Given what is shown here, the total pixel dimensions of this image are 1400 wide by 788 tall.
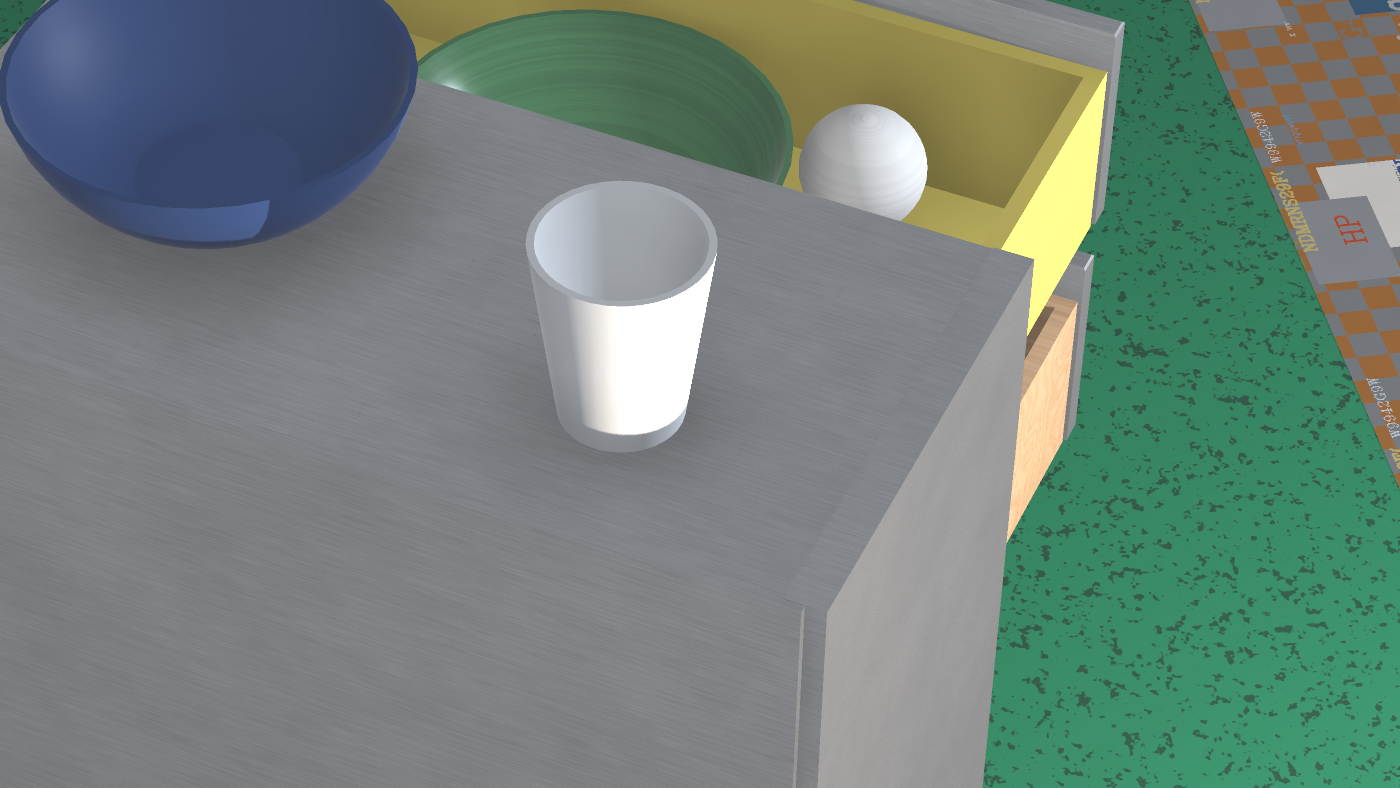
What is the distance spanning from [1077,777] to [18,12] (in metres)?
0.899

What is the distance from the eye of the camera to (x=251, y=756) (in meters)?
1.591

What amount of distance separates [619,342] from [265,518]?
0.173 metres

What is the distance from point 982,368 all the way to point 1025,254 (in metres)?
0.147

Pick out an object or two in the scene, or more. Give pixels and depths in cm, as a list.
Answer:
- bowl (208,110): 158.8 cm

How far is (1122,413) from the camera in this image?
2241 millimetres

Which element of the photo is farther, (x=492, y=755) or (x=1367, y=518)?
(x=1367, y=518)

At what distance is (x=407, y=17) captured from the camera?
1.831m

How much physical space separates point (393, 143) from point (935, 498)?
270mm

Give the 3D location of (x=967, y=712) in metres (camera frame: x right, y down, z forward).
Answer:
(0.114, 0.136, 1.672)

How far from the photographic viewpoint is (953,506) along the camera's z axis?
1.532 m

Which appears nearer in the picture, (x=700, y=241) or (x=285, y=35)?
(x=700, y=241)

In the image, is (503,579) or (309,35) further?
(309,35)

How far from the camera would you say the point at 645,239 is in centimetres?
145.0

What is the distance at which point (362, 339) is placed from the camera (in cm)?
149.7

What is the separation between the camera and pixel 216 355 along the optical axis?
148.9cm

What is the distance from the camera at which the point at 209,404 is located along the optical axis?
57.82 inches

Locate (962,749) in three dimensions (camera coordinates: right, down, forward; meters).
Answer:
(0.113, 0.153, 1.685)
